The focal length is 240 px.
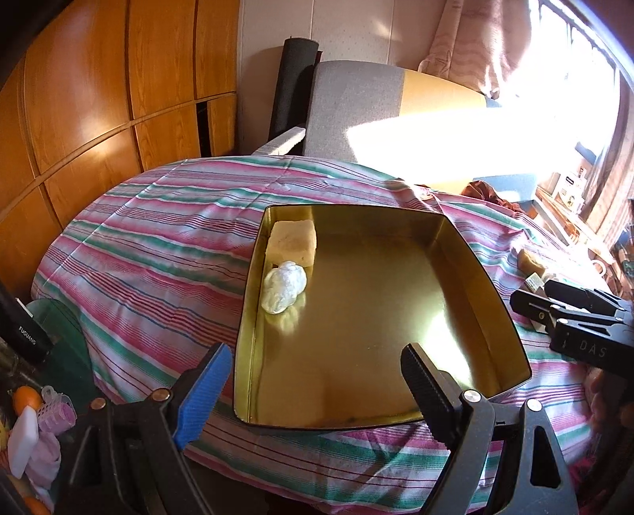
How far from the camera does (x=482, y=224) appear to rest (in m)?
0.436

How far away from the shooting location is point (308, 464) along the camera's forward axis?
15.7 centimetres

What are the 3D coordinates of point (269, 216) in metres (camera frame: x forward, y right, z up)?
(0.324, -0.063, 0.083)

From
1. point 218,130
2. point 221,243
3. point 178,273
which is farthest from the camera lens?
point 218,130

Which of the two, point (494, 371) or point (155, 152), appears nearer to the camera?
point (494, 371)

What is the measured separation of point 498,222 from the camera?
430 millimetres

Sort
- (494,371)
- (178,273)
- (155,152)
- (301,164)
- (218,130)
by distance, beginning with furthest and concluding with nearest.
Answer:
(218,130) → (155,152) → (301,164) → (178,273) → (494,371)

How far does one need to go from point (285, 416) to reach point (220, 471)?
82mm

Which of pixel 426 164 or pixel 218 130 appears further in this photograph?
pixel 218 130

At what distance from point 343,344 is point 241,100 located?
143.8cm

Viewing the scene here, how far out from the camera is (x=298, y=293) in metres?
0.261

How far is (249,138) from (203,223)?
1.133 m

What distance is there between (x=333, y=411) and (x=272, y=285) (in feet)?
0.446

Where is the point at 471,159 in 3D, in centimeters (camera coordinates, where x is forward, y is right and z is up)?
(79.3, 67.0, 50.7)

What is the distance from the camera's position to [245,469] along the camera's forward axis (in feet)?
0.496

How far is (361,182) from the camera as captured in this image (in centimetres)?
50.0

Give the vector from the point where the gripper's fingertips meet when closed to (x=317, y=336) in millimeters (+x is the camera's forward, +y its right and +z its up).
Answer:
(114, 3, -26)

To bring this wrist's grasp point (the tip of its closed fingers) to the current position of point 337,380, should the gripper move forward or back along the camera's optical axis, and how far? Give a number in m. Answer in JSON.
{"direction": "forward", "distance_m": 0.082}

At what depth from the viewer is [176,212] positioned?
0.400m

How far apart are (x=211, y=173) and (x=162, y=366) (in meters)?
0.474

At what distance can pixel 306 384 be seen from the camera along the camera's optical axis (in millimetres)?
207

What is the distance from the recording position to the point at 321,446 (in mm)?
168

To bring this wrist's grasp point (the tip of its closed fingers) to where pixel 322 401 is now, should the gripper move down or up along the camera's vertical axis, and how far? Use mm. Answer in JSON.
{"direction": "down", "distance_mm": 76}

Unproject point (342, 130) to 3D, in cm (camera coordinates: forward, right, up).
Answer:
(88.5, 11.5, 61.7)

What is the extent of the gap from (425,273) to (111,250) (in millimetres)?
515

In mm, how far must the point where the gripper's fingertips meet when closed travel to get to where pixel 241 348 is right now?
81

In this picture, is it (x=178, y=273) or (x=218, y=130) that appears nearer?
(x=178, y=273)
